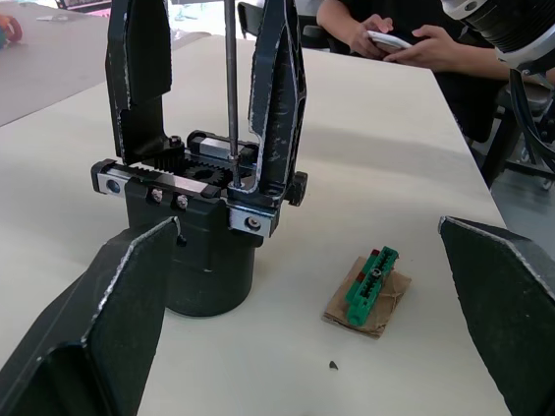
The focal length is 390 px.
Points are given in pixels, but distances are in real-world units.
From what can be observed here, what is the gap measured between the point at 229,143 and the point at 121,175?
50 mm

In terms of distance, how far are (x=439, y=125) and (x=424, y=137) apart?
4.7 cm

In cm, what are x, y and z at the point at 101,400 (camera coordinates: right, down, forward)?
(-2.9, 3.2, 6.4)

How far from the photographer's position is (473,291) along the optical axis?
0.085 m

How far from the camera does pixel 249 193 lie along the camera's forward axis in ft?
0.472

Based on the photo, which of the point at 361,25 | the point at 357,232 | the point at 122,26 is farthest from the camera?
the point at 361,25

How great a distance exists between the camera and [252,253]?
0.590ft

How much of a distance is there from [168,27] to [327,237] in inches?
5.78

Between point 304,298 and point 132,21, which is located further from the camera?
point 304,298

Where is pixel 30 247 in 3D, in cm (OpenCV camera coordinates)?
(-13.5, 2.1, 21.0)

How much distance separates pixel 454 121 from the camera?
0.444 meters

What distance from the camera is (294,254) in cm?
22.6

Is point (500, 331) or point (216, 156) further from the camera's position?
point (216, 156)

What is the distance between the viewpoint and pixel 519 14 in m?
0.222

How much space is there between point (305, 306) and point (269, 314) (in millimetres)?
19

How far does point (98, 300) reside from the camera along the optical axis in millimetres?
63

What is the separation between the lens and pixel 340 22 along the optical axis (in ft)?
3.035

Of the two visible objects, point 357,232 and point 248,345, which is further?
point 357,232

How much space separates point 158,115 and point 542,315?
0.152m

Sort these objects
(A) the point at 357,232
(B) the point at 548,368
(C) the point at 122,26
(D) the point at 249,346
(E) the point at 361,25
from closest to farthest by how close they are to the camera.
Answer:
(B) the point at 548,368 < (C) the point at 122,26 < (D) the point at 249,346 < (A) the point at 357,232 < (E) the point at 361,25

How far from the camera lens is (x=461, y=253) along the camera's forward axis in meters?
0.092

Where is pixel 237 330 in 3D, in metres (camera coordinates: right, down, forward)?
(-0.018, 0.056, 0.177)
